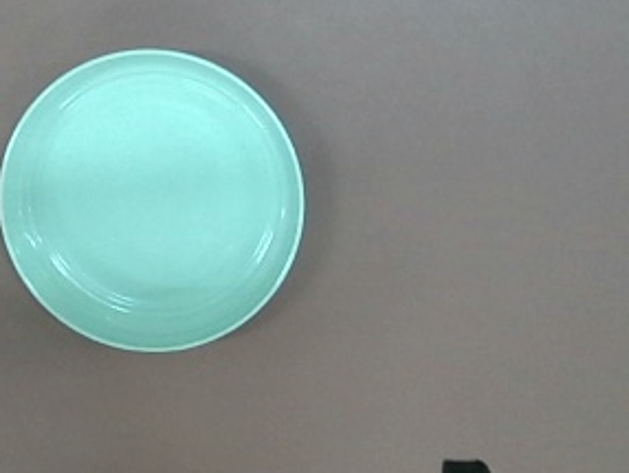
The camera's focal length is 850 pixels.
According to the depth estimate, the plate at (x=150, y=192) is 57.1 cm from the camera.
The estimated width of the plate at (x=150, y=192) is 19.6 cm.
